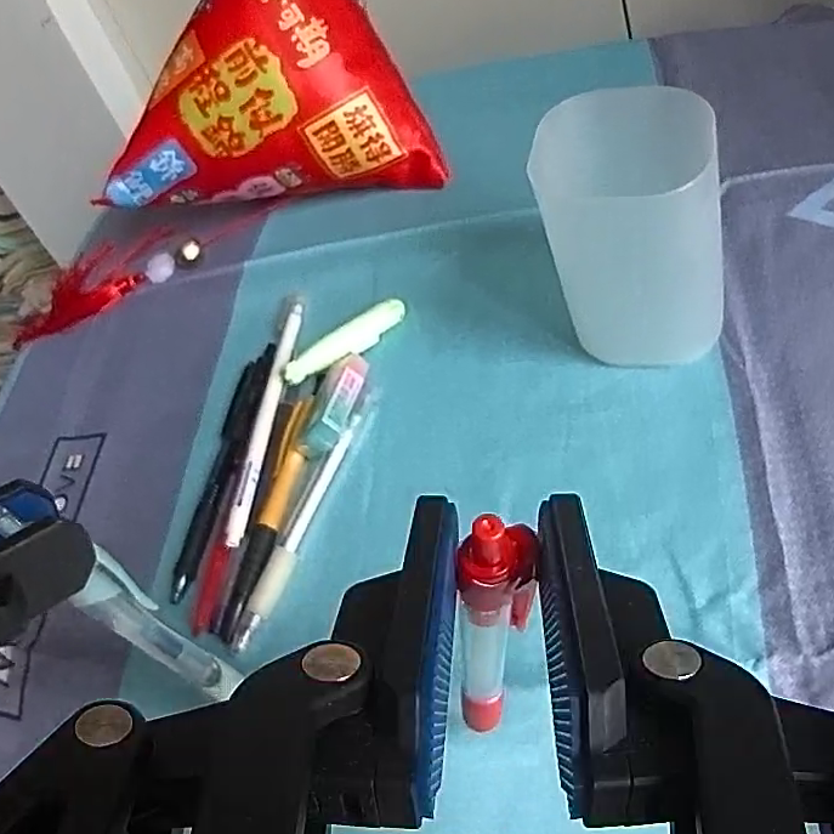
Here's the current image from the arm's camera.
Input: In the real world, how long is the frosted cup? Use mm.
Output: ~113 millimetres
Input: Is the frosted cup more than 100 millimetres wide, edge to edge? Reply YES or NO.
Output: NO
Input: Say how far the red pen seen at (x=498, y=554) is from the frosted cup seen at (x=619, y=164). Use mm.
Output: ~218 millimetres
